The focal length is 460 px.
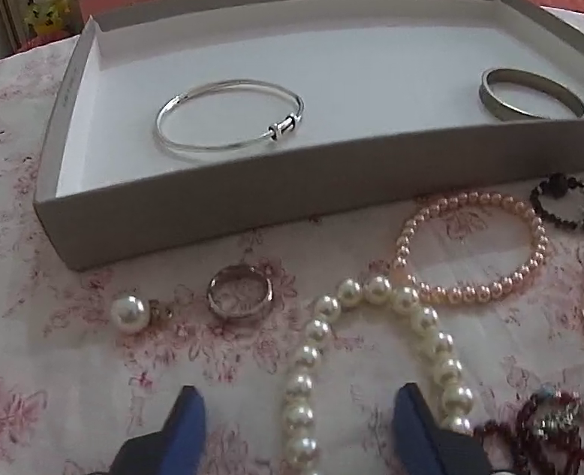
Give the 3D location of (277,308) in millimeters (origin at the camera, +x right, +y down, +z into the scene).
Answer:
(-5, 23, 147)

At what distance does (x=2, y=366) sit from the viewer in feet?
0.432

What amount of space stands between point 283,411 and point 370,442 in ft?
0.085

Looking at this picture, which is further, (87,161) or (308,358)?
(87,161)

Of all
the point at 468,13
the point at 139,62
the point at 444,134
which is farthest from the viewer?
the point at 468,13

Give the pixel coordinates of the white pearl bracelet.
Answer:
(377, 395)

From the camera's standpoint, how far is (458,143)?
0.531 ft

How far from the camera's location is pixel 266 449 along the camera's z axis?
0.378 ft

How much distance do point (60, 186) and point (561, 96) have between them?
27.6 centimetres

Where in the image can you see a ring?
(239, 293)

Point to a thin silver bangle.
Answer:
(227,125)

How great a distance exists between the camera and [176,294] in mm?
151

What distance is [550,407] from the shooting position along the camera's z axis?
11.7 centimetres

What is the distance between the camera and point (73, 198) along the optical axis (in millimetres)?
136

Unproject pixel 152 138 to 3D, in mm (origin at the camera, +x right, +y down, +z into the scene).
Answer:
(-67, -49, 214)

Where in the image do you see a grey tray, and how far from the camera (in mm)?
[227, 218], 161 mm

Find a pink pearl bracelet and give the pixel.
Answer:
[471,249]

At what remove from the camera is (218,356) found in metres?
0.135

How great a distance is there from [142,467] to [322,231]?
0.111 metres

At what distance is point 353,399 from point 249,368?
0.104 feet

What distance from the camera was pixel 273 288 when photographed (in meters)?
0.153

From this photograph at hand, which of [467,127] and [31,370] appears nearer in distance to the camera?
[31,370]

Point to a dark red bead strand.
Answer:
[558,456]
